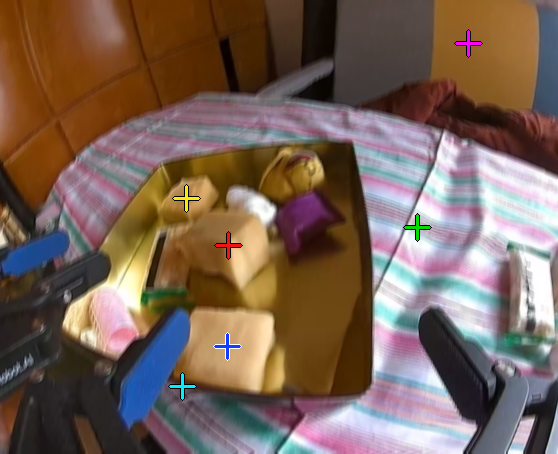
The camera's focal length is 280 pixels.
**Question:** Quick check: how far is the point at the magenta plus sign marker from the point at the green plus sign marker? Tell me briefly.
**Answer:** Somewhere around 803mm.

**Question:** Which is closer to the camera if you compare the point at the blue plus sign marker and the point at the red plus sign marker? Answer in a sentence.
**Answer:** Pretty sure it's the point at the blue plus sign marker.

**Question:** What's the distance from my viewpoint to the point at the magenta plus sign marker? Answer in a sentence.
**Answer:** It's roughly 573mm from the lens.

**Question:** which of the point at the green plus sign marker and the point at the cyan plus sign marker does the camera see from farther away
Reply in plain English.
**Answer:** Looks like the point at the green plus sign marker.

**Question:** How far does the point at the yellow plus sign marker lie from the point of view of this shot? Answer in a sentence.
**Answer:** The point at the yellow plus sign marker sits about 322mm away.

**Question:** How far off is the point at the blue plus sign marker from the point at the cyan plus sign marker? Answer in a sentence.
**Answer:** I'd say 49mm.

